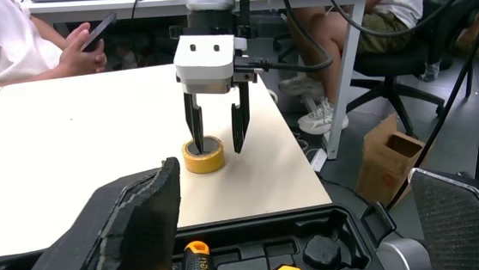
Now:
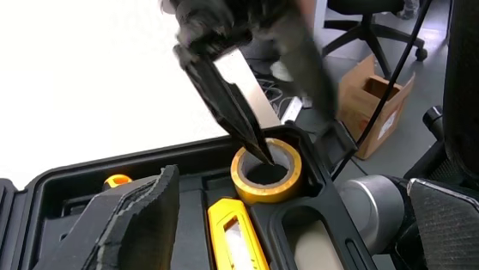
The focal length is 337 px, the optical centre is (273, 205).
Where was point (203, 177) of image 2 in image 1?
[264, 244]
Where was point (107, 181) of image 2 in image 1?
[188, 246]
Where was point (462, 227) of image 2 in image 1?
on the gripper
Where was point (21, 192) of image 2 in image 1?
hidden
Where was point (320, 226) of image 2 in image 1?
out of view
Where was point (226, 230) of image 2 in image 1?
out of view
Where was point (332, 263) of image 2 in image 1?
out of view
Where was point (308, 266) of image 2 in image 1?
out of view
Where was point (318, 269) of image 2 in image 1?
out of view
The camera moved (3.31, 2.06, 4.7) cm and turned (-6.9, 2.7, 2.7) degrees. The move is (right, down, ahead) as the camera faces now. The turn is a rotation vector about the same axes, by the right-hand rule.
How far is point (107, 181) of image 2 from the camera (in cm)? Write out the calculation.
In image 1: (188, 246)
Lens distortion: small
Without the rotation = (188, 246) rotated by (6.9, -2.7, -2.7) degrees = (173, 210)
Shift in x = 173 − 107 = 66 px
Pixels from centre = 173 − 273 = -100 px
Depth = (focal length × move right − pixels from centre × move ahead) / shift = (337 × 3.31 − (-100) × 4.7) / 66 = (1115.47 − (-470)) / 66 = 1585.47 / 66 = 24.0 cm
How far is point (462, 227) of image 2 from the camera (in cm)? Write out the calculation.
In image 1: it moves with the camera, so can't triangulate
Depth by eye ≈ 7.6 cm
